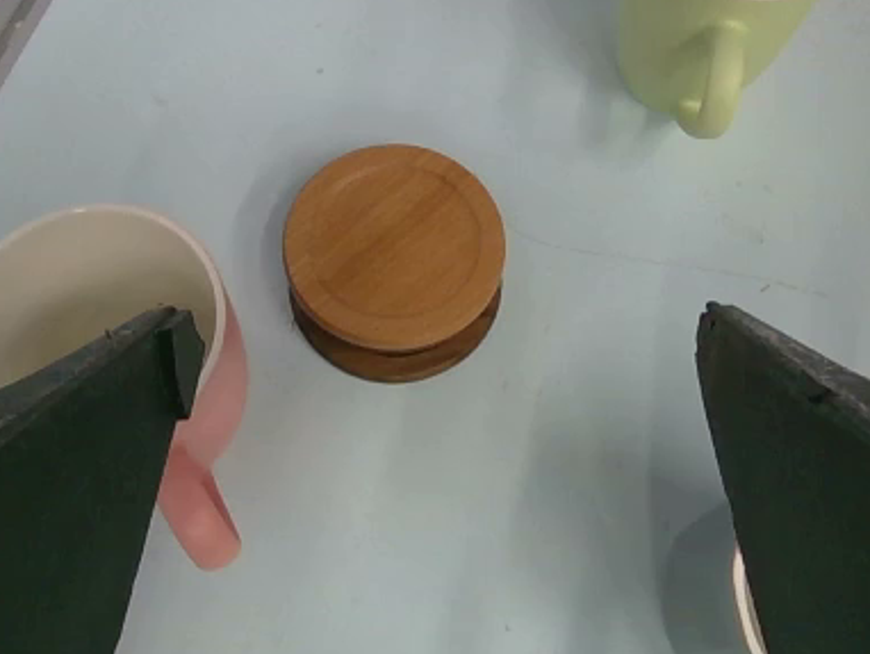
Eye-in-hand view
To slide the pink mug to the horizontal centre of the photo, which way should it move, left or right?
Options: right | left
right
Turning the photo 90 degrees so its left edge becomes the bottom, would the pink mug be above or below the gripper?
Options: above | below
below
